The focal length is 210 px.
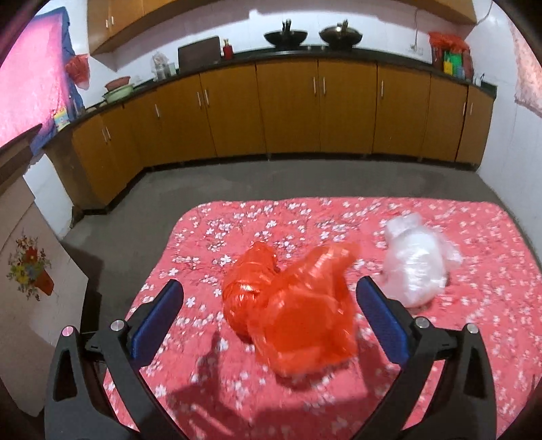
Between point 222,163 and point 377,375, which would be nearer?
point 377,375

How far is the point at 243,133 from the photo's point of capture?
1352 mm

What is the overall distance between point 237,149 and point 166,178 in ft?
2.12

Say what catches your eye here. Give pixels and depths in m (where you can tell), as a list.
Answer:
- table (508, 338)
- crumpled red plastic bag (291, 311): 0.084 m

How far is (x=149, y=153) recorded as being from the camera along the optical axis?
1511mm

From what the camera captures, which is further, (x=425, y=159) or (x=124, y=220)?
(x=425, y=159)

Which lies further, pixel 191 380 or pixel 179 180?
pixel 179 180

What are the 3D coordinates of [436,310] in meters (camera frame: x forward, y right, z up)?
(0.131, 0.149, -0.082)

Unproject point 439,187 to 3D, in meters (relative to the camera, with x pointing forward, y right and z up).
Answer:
(1.058, 1.143, 0.222)

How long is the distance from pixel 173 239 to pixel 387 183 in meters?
1.26

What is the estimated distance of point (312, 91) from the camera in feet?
3.61

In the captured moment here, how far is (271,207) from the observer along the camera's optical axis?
265 mm

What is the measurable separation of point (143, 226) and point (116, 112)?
1.00 m

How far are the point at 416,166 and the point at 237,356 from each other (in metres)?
1.68

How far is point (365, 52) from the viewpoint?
1180 mm

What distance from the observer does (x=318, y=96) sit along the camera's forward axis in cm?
111.8

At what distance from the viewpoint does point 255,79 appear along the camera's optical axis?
1089 millimetres

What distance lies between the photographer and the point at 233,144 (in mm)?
1416
